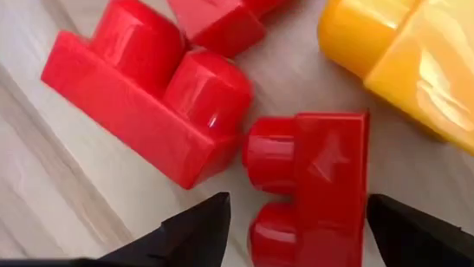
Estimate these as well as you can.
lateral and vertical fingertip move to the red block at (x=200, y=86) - Left 32 mm, up 46 mm
